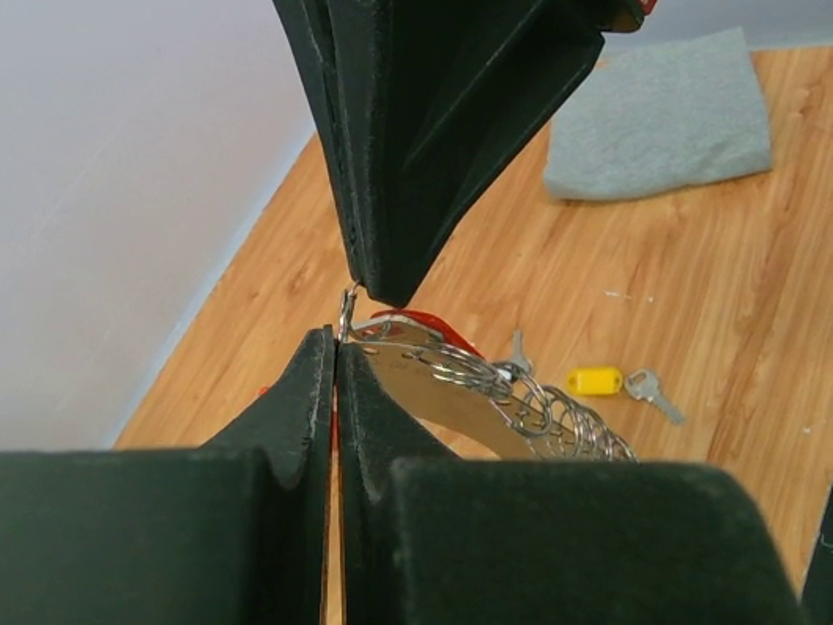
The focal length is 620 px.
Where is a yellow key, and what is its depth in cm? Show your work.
Pixel: (592, 380)
Edge pixels: (567, 383), (622, 379)
Span in the image = sqrt((622 - 567)^2 + (383 - 379)^2) = 55 px
Physical span: about 4.4 cm
Depth = focal length * physical span / span in the image = 620 * 4.4 / 55 = 49.6 cm
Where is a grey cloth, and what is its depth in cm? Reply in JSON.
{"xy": [660, 120], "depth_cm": 58.5}
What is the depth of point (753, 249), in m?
0.493
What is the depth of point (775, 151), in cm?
52.8
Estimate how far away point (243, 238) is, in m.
0.910
